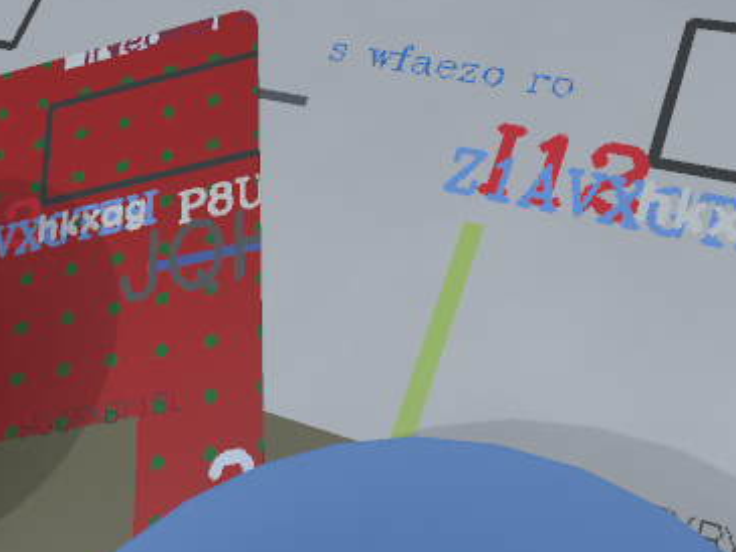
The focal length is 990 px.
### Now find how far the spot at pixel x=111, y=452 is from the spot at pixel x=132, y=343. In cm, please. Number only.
3.2

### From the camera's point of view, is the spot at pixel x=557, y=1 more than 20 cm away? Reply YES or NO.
YES

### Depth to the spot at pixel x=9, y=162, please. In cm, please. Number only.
34.9

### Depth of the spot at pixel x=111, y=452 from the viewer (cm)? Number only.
29.6

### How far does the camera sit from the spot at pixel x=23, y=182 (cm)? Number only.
34.3

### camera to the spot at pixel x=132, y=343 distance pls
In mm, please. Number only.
306

